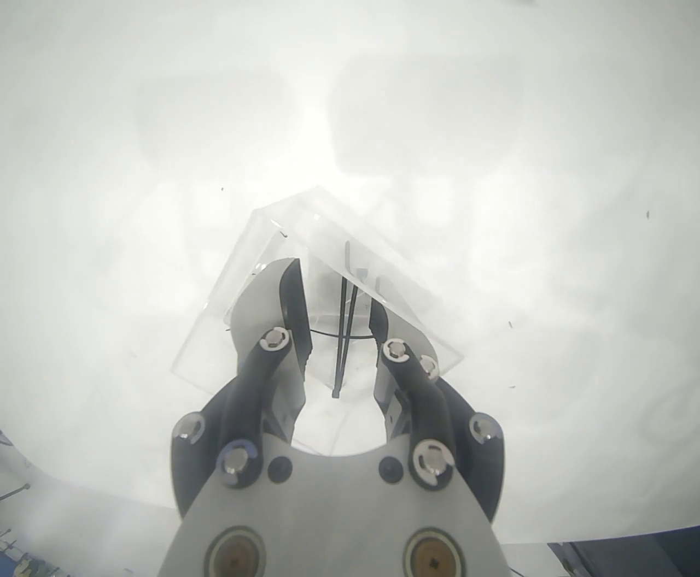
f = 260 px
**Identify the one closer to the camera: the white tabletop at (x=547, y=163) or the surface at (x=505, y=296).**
the white tabletop at (x=547, y=163)

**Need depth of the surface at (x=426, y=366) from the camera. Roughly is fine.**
around 9 cm

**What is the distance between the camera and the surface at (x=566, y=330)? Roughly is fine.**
around 14 cm

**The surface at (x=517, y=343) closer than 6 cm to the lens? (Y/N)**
N

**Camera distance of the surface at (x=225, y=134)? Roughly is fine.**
around 12 cm

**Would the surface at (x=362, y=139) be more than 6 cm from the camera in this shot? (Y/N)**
Y

